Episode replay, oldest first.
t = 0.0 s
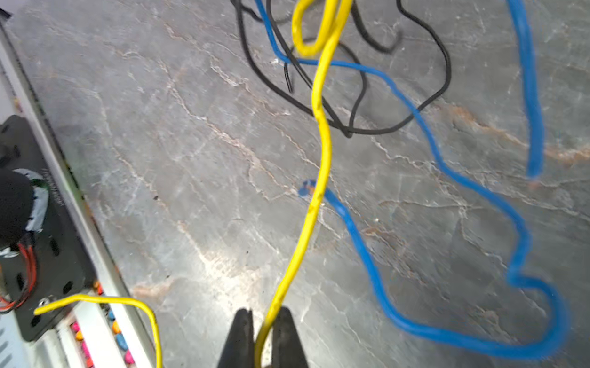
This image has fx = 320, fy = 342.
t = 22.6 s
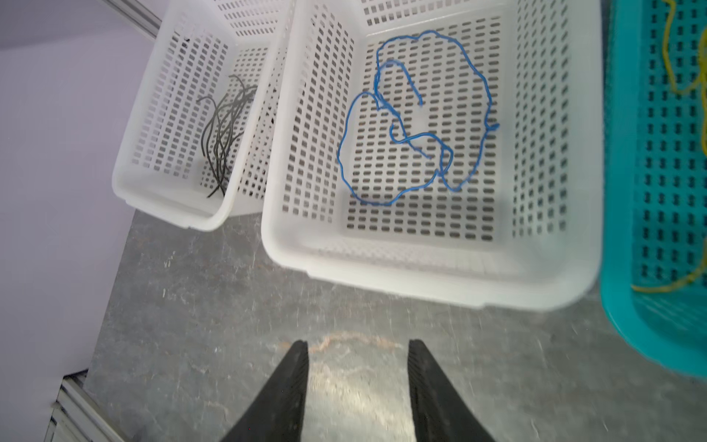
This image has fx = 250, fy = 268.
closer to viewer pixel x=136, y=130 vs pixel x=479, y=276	pixel x=479, y=276
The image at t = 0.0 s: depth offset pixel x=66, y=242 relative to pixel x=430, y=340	5.4 centimeters
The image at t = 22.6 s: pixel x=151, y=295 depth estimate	46.1 centimeters
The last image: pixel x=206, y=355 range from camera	38.7 centimeters
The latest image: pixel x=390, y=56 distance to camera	33.9 centimeters
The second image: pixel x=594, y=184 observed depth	15.3 centimeters
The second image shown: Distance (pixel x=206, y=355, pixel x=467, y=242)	41.4 centimeters
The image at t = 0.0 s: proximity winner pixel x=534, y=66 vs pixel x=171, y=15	pixel x=534, y=66
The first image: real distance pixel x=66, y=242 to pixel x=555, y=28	37.2 centimeters
